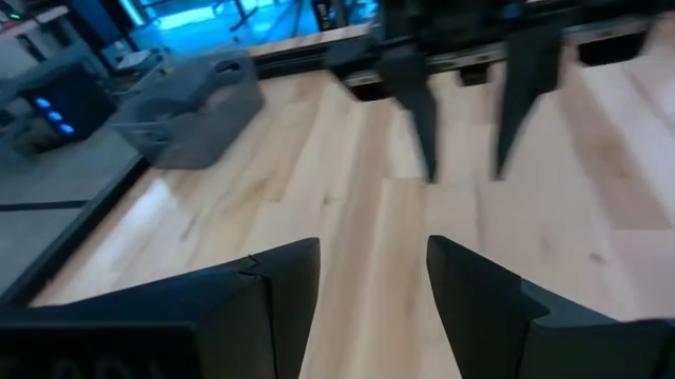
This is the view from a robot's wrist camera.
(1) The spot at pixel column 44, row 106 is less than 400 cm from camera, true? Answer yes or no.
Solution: yes
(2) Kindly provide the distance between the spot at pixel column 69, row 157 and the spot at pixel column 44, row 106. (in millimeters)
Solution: Estimated: 444 mm.
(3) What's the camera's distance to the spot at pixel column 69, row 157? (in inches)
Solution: I'd say 108.9 in.
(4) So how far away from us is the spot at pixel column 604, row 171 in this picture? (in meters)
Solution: The spot at pixel column 604, row 171 sits about 0.297 m away.
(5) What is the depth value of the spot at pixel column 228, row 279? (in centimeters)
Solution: The spot at pixel column 228, row 279 sits about 6.1 cm away.
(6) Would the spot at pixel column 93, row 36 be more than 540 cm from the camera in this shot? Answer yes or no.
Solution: no
